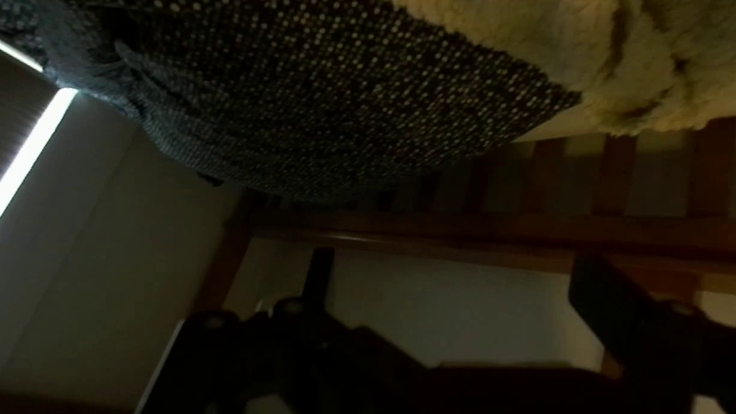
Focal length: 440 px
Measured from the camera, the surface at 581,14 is 31.1 centimetres away.
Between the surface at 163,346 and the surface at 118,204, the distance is 36.7 centimetres.
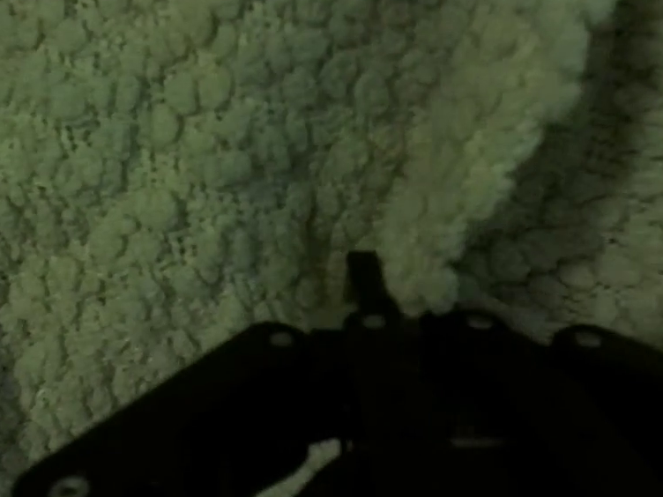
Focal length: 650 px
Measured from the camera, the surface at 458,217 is 14.7 centimetres away.
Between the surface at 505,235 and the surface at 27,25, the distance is 14.9 centimetres.
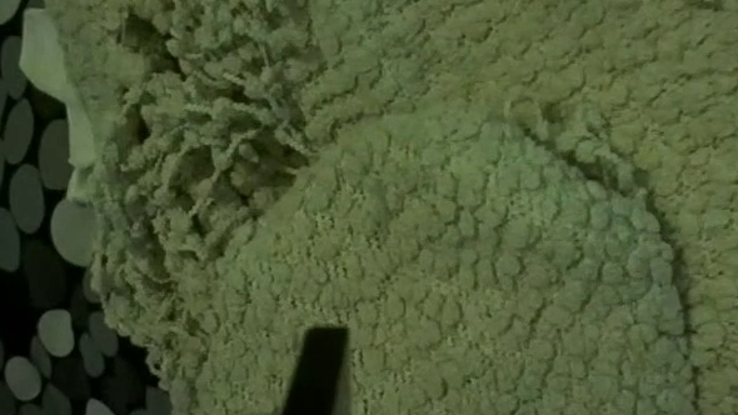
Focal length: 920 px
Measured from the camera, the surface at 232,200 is 46.4 centimetres away.
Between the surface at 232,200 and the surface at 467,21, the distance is 14.9 centimetres.
